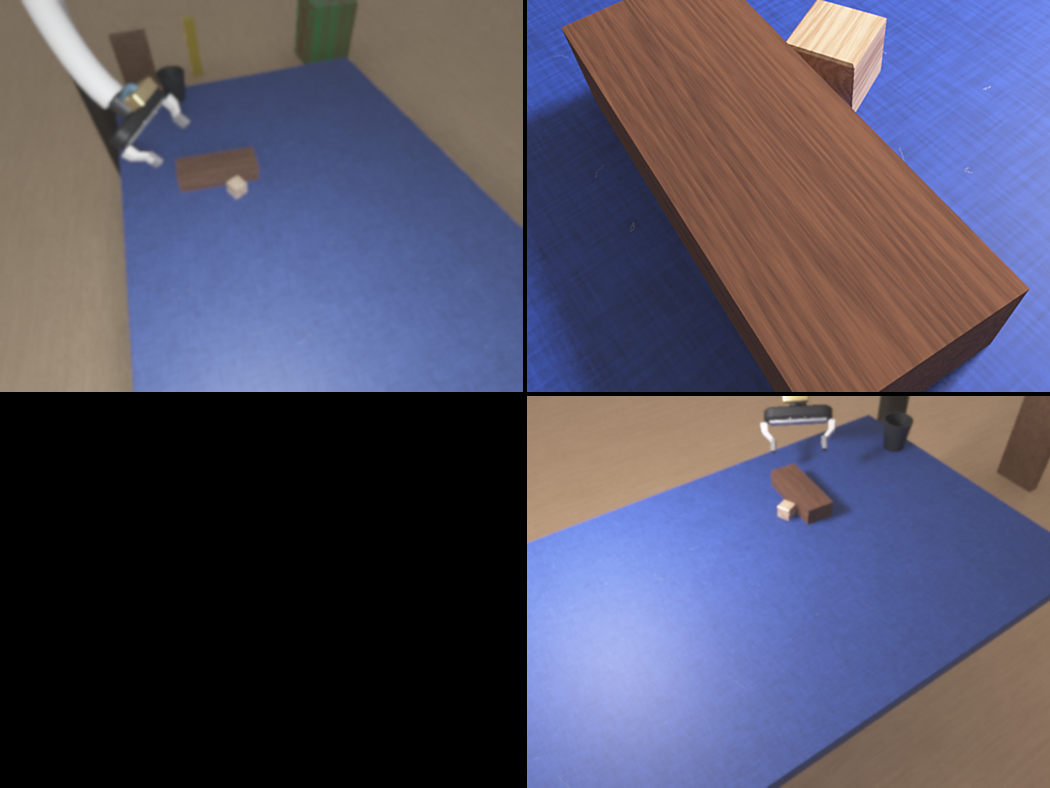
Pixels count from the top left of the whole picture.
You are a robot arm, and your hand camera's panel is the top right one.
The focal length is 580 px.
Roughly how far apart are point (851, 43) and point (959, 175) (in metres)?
0.062

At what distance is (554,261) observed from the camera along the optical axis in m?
0.203

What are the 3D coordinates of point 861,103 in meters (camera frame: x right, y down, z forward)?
(0.029, -0.037, 0.235)

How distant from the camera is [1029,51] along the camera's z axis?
248 millimetres

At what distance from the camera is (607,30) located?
20.9cm

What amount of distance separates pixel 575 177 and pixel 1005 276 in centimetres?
15.9

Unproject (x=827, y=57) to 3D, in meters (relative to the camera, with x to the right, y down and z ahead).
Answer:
(0.014, -0.050, 0.211)

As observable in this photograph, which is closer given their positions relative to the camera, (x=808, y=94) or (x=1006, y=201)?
(x=808, y=94)

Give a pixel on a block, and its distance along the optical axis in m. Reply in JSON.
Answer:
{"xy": [791, 201], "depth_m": 0.164}

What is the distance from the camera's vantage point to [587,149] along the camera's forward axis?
23.1 centimetres

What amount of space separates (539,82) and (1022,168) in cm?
20.4

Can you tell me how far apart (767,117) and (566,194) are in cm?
9.0

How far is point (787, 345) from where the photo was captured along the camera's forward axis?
0.141 m

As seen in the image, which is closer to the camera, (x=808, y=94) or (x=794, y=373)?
(x=794, y=373)

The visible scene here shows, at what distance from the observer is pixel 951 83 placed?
0.240 meters

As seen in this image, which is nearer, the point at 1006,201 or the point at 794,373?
the point at 794,373

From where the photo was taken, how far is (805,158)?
17.2 cm

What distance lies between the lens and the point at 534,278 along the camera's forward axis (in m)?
0.199
